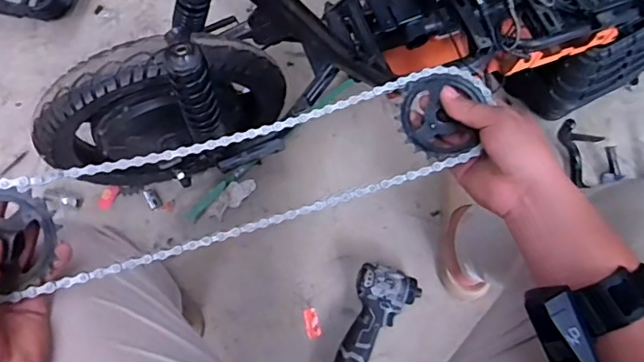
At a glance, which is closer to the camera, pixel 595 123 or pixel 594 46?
pixel 594 46

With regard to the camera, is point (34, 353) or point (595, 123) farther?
point (595, 123)

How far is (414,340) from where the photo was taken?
0.948 metres

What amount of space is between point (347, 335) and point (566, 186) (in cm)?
57.4

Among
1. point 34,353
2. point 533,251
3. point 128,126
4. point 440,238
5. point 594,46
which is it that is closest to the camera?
point 34,353

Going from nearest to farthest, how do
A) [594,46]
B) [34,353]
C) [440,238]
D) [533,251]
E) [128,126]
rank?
[34,353], [533,251], [128,126], [594,46], [440,238]

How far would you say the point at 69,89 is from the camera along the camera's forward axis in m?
0.635

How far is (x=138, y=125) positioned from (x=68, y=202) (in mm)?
292

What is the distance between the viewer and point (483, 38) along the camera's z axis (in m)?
0.773

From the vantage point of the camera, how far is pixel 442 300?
3.151 feet

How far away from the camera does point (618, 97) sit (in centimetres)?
104.2

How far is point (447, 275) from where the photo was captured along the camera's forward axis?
964 millimetres

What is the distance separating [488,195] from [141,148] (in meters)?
0.528

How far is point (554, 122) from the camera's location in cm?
102.4

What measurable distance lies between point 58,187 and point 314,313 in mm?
514

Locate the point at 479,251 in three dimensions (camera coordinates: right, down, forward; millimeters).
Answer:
(240, 106, 812)

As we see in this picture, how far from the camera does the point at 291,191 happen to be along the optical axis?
101.3 centimetres

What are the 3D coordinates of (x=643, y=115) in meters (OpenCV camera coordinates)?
(0.626, -0.131, 1.029)

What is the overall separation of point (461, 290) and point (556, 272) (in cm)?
53.7

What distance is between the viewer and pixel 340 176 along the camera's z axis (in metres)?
1.010

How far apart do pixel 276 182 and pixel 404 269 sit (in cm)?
29.2

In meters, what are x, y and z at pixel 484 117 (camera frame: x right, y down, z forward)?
(0.141, -0.056, 0.455)
